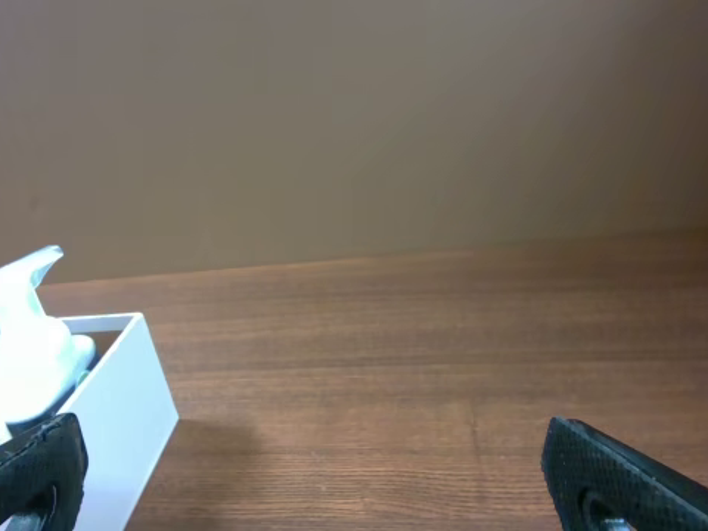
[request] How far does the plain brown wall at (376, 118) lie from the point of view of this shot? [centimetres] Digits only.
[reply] 56.1
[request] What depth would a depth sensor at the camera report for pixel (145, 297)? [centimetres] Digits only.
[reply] 60.0
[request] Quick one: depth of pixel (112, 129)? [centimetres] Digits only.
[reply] 57.2
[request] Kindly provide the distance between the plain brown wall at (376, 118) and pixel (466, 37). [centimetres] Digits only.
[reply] 12.8
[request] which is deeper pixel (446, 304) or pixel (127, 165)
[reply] pixel (127, 165)
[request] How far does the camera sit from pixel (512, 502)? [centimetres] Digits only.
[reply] 29.4
